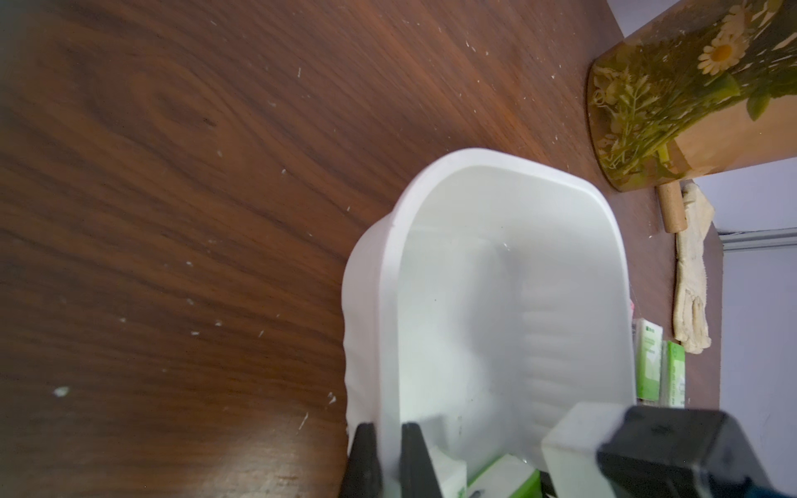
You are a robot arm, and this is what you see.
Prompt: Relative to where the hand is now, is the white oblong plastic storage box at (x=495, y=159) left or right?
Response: right

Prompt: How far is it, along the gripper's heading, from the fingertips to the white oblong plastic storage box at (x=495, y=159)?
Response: around 5.9 centimeters

